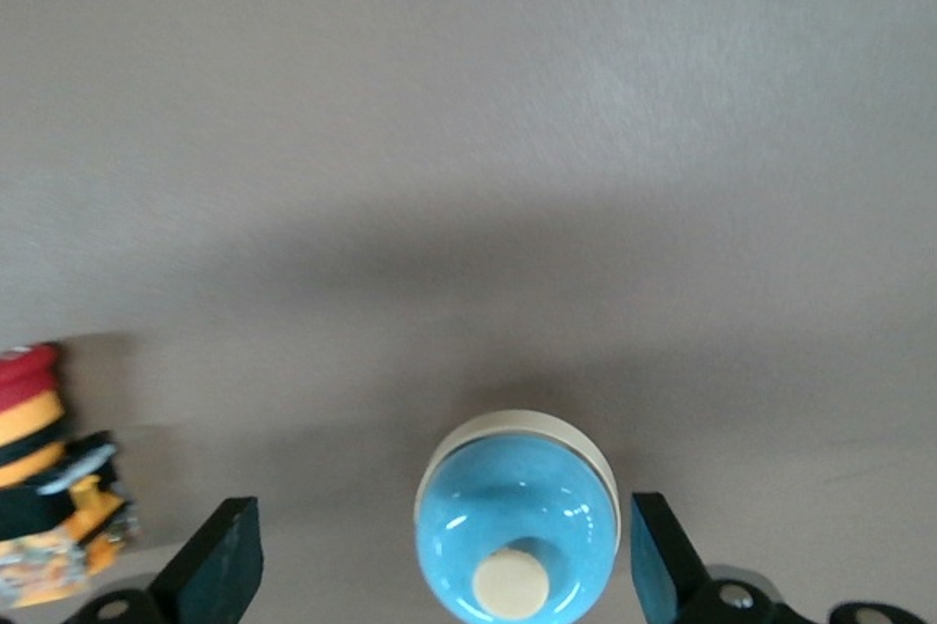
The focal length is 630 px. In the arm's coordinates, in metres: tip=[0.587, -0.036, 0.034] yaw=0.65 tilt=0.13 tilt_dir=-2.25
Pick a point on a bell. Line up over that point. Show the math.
Bell: at (519, 533)
Going straight down, the gripper lands at: (452, 481)
Error right in the picture ≈ 0.019 m
Error up in the picture ≈ -0.010 m
Picture right, in the arm's axes = (cos(yaw), sin(yaw)) = (cos(0.65), sin(0.65)) = (0.796, 0.605)
Picture up, in the arm's axes = (-sin(yaw), cos(yaw)) = (-0.605, 0.796)
Move = error right × picture right + error up × picture up = 0.019 × (0.796, 0.605) + (-0.010) × (-0.605, 0.796) = (0.021, 0.004) m
Target = tip + move = (0.587, -0.036) + (0.021, 0.004) = (0.608, -0.032) m
Length of the move = √(0.021² + 0.004²) = 0.021 m
Already lined up (within 0.02 m)? 0.021 ≥ 0.02, so no
